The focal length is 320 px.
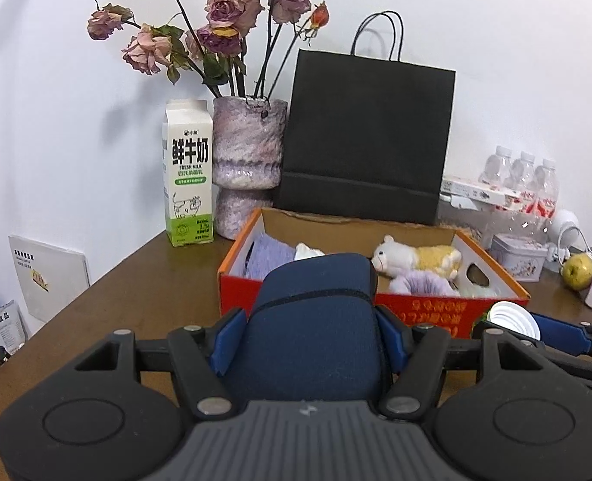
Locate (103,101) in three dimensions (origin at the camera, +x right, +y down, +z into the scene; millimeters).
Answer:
(-455, -319, 603)

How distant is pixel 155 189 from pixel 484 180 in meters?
0.684

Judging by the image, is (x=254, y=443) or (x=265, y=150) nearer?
(x=254, y=443)

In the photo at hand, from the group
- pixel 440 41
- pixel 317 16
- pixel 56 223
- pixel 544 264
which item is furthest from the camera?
pixel 56 223

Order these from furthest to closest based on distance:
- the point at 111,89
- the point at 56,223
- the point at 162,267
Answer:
the point at 56,223 > the point at 111,89 > the point at 162,267

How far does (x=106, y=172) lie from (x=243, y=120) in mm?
426

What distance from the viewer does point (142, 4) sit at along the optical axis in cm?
51.1

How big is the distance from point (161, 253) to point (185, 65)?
29.5 cm

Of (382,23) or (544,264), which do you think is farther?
(544,264)

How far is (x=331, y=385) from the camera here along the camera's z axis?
9.5cm

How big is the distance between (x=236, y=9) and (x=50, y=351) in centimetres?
44.6

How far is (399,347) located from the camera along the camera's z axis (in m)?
0.100

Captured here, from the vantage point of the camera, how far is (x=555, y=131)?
1.603ft

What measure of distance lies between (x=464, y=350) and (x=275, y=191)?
0.464 m

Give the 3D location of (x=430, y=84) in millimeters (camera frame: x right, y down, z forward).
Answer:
(200, -234, 413)

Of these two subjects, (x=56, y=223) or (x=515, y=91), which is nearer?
(x=515, y=91)

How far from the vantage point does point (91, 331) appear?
28.1cm

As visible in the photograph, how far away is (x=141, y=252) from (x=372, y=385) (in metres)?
0.460

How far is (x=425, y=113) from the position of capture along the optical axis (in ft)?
1.408

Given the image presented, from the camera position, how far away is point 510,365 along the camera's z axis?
0.077 metres

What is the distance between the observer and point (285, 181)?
50.2 cm

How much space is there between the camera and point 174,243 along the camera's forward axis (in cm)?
50.1

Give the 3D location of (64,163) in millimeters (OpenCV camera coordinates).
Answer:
(-613, -197, 669)
